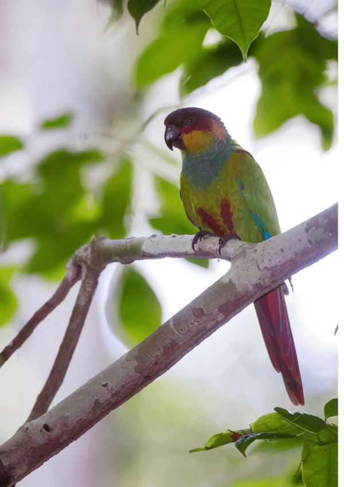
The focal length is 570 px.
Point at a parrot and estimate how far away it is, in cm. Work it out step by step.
Pixel: (233, 215)
Edges: (190, 107), (302, 403)
Apparent size = √((302 - 190)² + (403 - 107)²) = 316 px
Actual size ≈ 26.5 cm
Distance = focal length · actual size / apparent size = 570 · 26.5 / 316 = 47.8 cm
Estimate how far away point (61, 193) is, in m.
0.48
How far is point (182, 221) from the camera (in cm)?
49.7
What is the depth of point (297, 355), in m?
0.43
